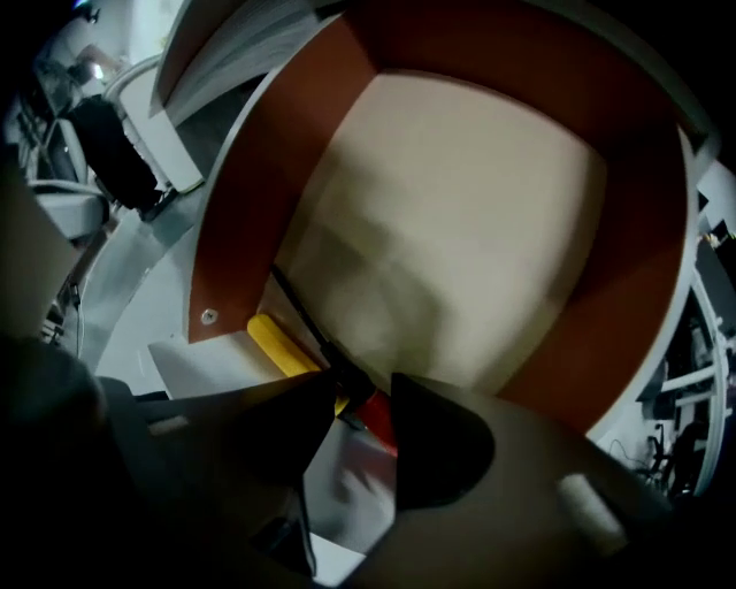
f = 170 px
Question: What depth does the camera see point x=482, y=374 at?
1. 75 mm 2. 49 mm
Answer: 1

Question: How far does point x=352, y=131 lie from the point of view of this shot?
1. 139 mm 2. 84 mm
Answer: 2

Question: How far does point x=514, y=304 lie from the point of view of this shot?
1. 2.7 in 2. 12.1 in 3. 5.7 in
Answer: 1

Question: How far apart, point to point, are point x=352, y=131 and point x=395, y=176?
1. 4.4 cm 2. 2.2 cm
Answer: 1

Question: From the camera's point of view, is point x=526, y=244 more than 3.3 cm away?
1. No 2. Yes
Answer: 2

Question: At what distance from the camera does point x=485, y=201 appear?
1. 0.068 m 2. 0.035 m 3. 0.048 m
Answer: 1

